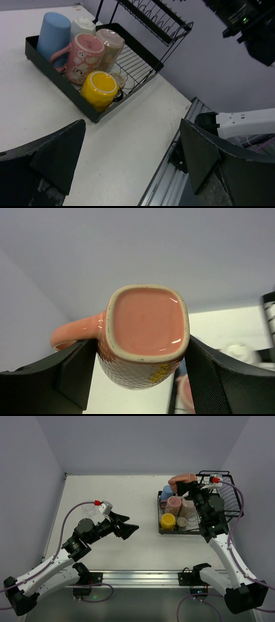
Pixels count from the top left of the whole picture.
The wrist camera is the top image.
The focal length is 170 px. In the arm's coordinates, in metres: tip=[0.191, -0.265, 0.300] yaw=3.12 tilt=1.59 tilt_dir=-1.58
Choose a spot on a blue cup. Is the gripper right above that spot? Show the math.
Blue cup: pixel (53, 34)
Going straight down, the gripper lands at: (69, 203)
Error right in the image ≈ -0.152 m
Error up in the image ≈ 0.316 m
Image right, in the arm's axes = (cos(yaw), sin(yaw)) = (cos(3.12), sin(3.12)) = (-1.000, 0.022)
Image up, in the arm's axes = (-sin(yaw), cos(yaw)) = (-0.022, -1.000)
Move = error right · image right + error up · image up = -0.152 · (-1.000, 0.022) + 0.316 · (-0.022, -1.000) = (0.145, -0.319) m
New position = tip + move = (0.191, -0.265) + (0.145, -0.319) = (0.336, -0.584) m
Distance to move = √(0.145² + (-0.319)²) = 0.350 m
Lined up (within 0.02 m)? 0.350 ≥ 0.02, so no
